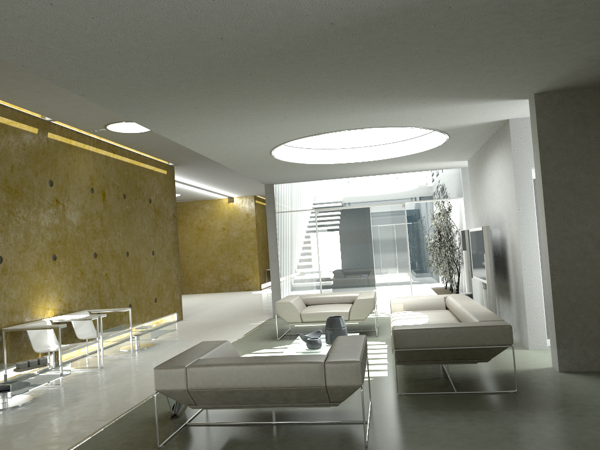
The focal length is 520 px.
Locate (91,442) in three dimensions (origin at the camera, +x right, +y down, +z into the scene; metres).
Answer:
(-1.56, 1.63, 3.89)

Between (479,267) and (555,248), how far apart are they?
2.61 metres

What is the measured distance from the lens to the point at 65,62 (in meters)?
3.50

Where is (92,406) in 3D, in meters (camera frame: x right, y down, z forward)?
(-1.94, 1.70, 4.86)

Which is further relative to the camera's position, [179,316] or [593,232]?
[179,316]

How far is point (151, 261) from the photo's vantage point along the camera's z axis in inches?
387

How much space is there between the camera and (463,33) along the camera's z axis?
3461 millimetres

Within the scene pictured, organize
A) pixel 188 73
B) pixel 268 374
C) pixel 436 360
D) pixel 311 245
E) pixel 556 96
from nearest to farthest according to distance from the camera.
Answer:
1. pixel 268 374
2. pixel 188 73
3. pixel 436 360
4. pixel 556 96
5. pixel 311 245

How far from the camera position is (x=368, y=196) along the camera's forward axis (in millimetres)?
10309

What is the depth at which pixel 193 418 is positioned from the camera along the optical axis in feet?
14.1

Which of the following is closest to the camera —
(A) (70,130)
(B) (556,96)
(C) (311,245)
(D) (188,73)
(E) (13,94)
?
(D) (188,73)

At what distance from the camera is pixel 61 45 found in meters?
3.23

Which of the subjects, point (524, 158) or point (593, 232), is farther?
point (524, 158)

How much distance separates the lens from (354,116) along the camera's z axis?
18.1 feet

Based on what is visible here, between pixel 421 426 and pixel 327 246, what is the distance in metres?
6.68

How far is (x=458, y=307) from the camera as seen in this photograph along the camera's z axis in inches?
230

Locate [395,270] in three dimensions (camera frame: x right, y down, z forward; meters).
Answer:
(1.86, 0.89, 10.14)

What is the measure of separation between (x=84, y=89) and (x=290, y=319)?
15.2ft

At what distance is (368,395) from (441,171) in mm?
6399

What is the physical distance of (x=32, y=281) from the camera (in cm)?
650

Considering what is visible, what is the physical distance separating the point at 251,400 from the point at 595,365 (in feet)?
11.1

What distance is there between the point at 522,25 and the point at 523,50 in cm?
50

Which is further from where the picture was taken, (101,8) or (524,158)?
(524,158)
